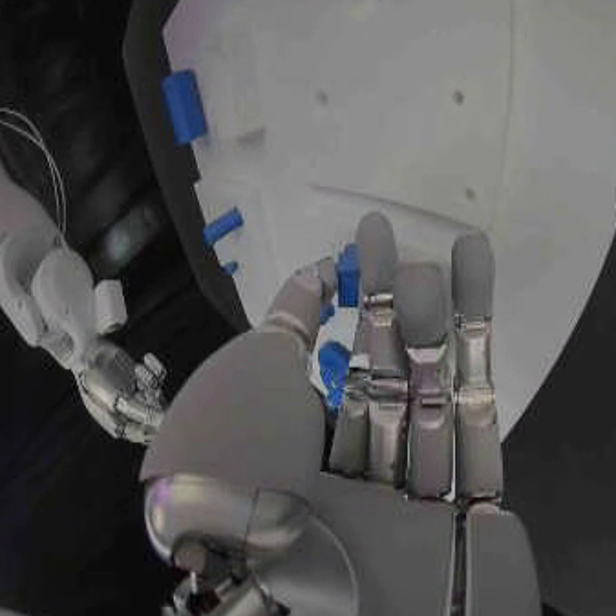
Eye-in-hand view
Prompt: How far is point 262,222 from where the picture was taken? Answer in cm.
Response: 22.1

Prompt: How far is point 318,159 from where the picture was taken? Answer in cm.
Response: 14.0

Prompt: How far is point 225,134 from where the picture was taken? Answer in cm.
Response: 16.5

